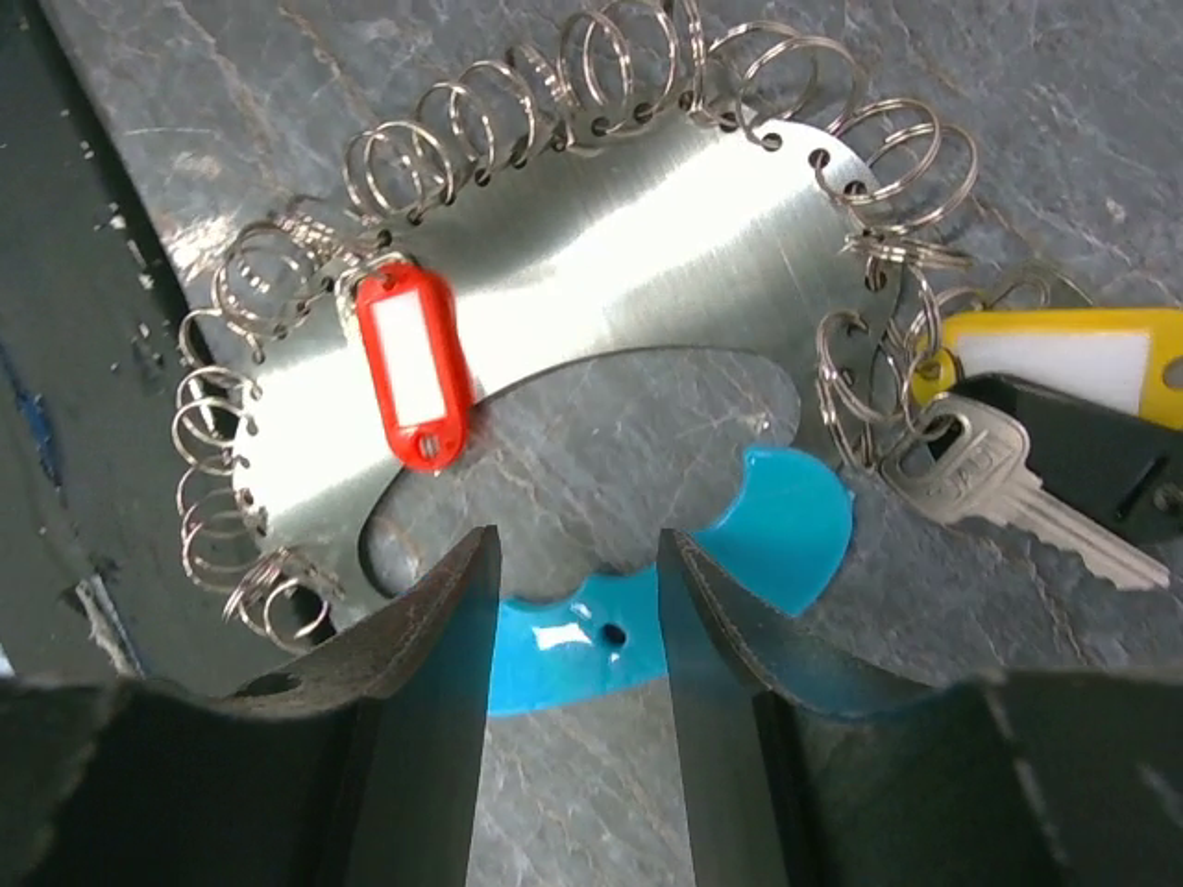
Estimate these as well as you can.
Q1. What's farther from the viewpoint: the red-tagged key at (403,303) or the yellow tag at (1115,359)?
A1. The red-tagged key is farther.

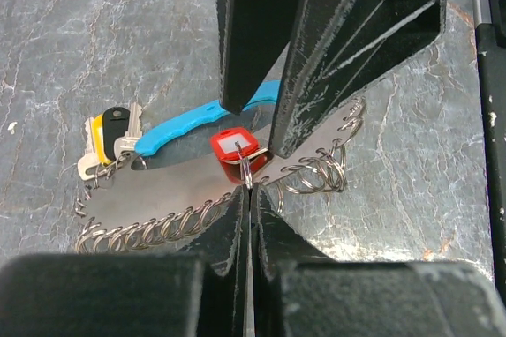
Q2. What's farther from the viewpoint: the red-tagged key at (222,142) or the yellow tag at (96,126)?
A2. The yellow tag is farther.

